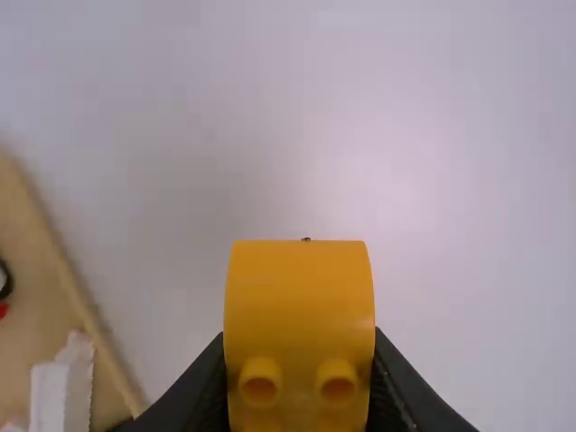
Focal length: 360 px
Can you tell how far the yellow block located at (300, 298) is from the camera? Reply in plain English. In this image, the depth of the yellow block located at (300, 298) is roughly 7.8 cm.
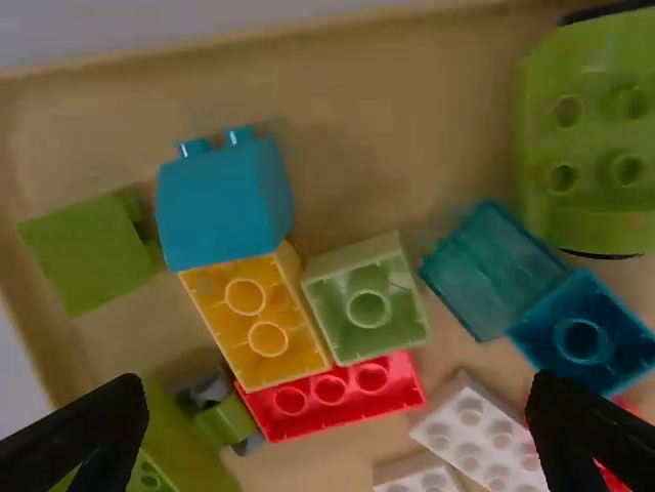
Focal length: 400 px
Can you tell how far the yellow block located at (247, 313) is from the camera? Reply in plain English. In this image, the depth of the yellow block located at (247, 313) is roughly 12.8 cm.
